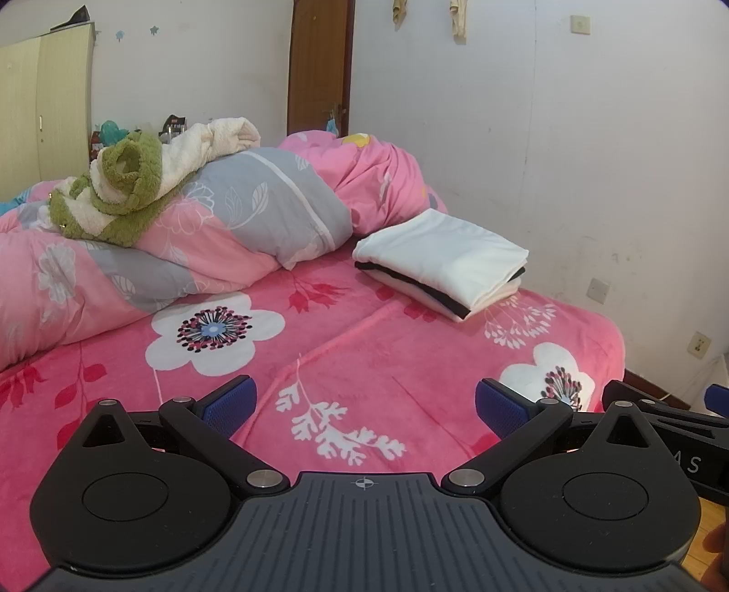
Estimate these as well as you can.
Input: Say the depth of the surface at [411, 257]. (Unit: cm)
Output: about 61.4cm
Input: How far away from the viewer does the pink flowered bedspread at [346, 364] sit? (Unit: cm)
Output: about 48.2cm
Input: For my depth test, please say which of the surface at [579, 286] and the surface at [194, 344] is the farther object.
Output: the surface at [579, 286]
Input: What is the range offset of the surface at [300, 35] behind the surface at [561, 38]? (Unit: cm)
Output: about 120.5cm
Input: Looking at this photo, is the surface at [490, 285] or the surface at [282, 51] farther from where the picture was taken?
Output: the surface at [282, 51]
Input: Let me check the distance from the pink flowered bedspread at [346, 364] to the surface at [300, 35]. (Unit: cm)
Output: about 279.1cm
